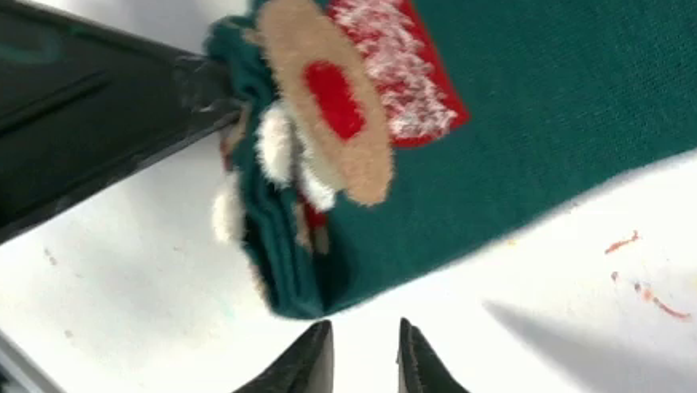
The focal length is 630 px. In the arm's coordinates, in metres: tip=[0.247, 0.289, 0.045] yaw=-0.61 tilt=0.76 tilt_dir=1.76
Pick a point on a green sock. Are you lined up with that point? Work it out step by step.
Green sock: pixel (474, 50)
Spot straight below the gripper: (437, 290)
Error right in the image ~ 0.014 m
Error up in the image ~ 0.065 m
Image right, in the arm's axes = (cos(yaw), sin(yaw)) = (cos(-0.61), sin(-0.61)) = (0.820, -0.573)
Image up, in the arm's axes = (-sin(yaw), cos(yaw)) = (0.573, 0.820)
Move = error right * image right + error up * image up = 0.014 * (0.820, -0.573) + 0.065 * (0.573, 0.820) = (0.049, 0.045) m
Goal = tip + move = (0.247, 0.289) + (0.049, 0.045) = (0.296, 0.334) m
Distance to move = sqrt(0.049**2 + 0.045**2) = 0.067 m
Lined up (within 0.02 m)? 0.067 >= 0.02, so no
